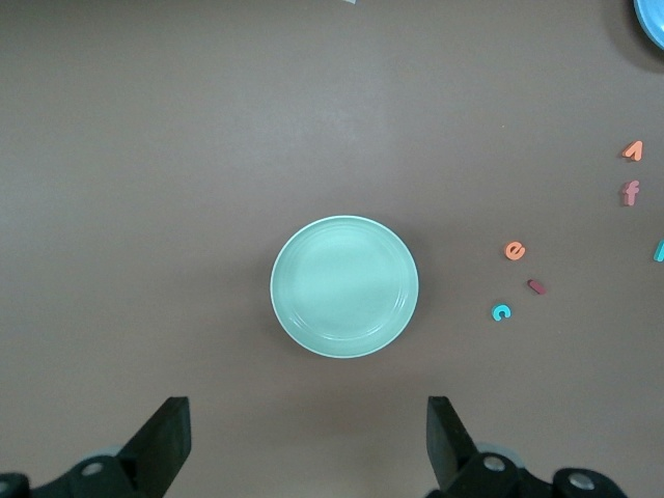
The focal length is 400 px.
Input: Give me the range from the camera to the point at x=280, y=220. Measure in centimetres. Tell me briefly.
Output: 54.3 cm or so.
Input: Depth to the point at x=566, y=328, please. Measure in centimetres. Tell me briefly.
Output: Depth: 58.0 cm.
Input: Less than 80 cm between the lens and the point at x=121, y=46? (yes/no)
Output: Yes
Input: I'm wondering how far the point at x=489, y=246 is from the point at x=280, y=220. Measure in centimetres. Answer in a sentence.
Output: My estimate is 28.9 cm.
